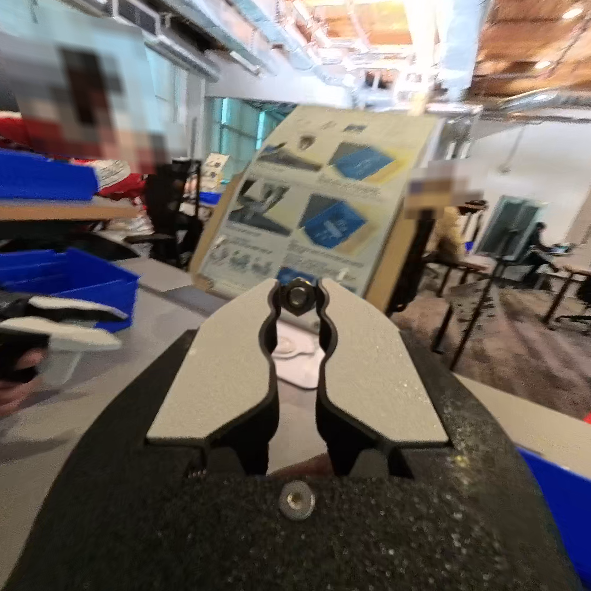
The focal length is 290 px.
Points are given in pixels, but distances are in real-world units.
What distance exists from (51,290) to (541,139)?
6894 millimetres

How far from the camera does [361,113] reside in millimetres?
551

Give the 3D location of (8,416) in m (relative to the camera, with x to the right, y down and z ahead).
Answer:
(-0.333, 0.141, 0.334)

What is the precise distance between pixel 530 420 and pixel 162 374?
647mm

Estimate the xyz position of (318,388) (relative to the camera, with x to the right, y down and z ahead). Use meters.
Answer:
(0.006, 0.024, 0.074)

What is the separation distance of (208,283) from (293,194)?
206 millimetres

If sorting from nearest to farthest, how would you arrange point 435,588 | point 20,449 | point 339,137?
point 435,588
point 20,449
point 339,137

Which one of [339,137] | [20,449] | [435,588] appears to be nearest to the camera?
[435,588]

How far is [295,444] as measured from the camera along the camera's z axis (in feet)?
1.197

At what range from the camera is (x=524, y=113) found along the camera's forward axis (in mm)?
4450

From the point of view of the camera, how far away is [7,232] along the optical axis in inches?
27.45

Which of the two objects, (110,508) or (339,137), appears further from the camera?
(339,137)

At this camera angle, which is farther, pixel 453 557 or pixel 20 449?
pixel 20 449

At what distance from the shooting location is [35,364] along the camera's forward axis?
0.268 metres

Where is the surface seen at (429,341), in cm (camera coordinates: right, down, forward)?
(119.0, 40.5, 249.3)

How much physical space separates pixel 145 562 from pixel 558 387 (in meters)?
2.953

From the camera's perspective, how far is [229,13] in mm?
3833

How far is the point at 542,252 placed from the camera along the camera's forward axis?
4681 mm

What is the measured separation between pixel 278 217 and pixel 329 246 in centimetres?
10.5

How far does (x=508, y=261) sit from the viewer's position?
1503 millimetres

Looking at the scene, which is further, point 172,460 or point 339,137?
point 339,137

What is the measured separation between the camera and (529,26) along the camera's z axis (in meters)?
3.551

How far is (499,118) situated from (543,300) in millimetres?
3220
